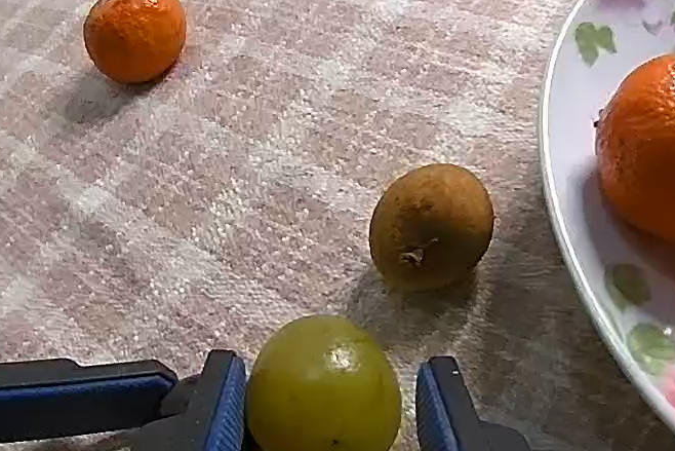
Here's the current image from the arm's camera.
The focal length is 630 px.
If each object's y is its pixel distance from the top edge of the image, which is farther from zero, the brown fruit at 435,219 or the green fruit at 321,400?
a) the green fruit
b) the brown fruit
a
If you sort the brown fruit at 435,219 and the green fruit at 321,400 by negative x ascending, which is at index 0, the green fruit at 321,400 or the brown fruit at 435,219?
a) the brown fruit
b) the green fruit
a
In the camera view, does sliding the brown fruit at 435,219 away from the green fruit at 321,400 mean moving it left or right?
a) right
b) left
a
